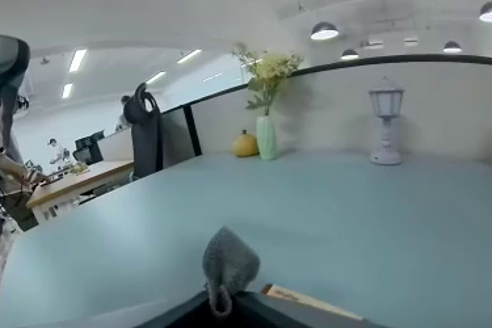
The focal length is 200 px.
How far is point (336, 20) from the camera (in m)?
3.73
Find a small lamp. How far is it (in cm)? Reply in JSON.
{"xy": [386, 97], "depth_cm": 31.9}
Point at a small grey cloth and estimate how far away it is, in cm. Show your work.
Location: (231, 265)
Opposite edges: (203, 259), (244, 288)
Apparent span = √((244 - 203)² + (288 - 259)²) = 50 px
Real span ≈ 2.7 cm
Depth = focal length × real span / apparent span = 200 × 2.7 / 50 = 10.8 cm
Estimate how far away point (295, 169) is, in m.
0.45
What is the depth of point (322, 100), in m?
0.52
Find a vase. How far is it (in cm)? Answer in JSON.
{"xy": [266, 133], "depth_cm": 53.4}
